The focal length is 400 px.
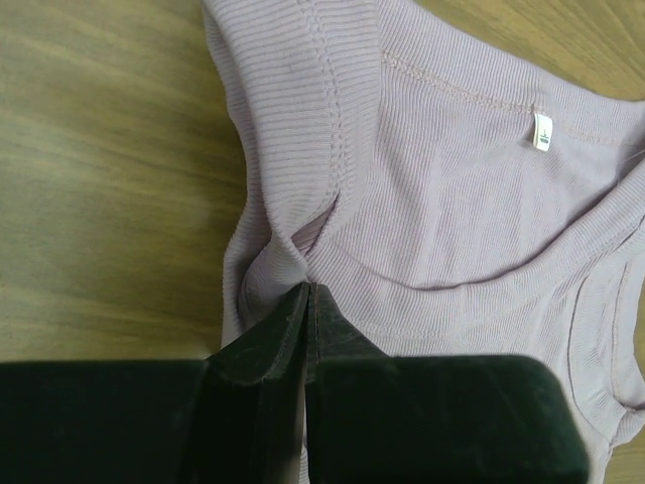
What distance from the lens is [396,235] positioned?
0.542 feet

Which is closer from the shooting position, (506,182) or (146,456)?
(146,456)

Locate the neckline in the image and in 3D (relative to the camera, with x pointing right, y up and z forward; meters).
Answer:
(443, 171), at (0.050, 0.032, 0.167)

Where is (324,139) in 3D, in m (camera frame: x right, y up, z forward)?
(0.000, 0.034, 0.124)

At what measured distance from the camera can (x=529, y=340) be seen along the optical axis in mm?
219

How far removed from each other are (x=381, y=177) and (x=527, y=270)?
0.10 meters

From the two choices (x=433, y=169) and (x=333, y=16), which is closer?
(x=333, y=16)

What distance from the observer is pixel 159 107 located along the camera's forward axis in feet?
0.39

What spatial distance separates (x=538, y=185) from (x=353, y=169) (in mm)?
111

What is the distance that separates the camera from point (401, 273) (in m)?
0.17

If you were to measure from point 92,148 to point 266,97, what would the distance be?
5.3 centimetres

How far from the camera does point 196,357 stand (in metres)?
0.14

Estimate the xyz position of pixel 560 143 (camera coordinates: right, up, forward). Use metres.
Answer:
(0.114, 0.050, 0.188)

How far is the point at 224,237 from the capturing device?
0.14 meters

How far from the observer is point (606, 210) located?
212mm

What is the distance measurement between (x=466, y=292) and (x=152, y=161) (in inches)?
5.71

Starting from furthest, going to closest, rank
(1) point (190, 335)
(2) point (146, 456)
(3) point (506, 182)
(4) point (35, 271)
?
(3) point (506, 182)
(1) point (190, 335)
(4) point (35, 271)
(2) point (146, 456)

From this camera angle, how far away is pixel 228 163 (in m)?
0.13
